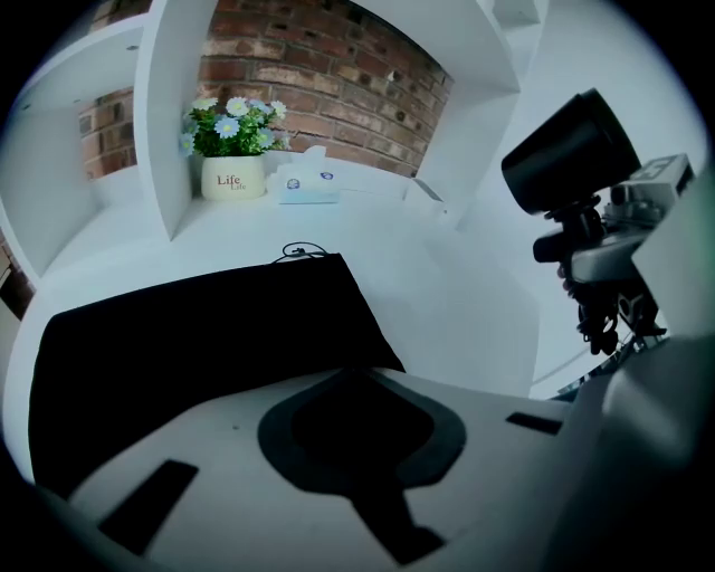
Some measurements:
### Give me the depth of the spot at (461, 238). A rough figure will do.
Around 0.46 meters

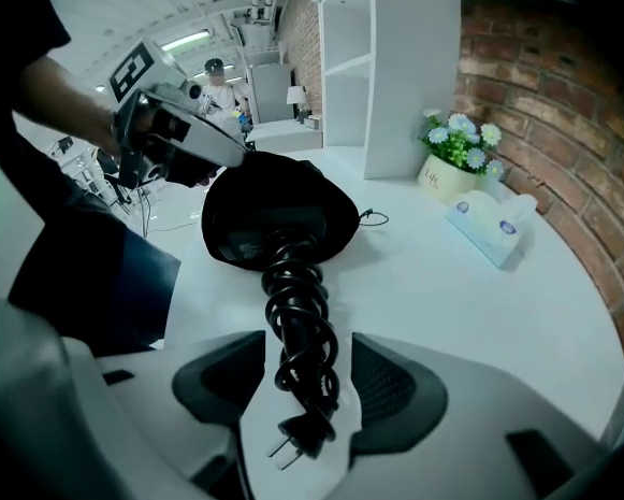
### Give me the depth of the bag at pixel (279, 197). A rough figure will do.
Around 0.16 meters

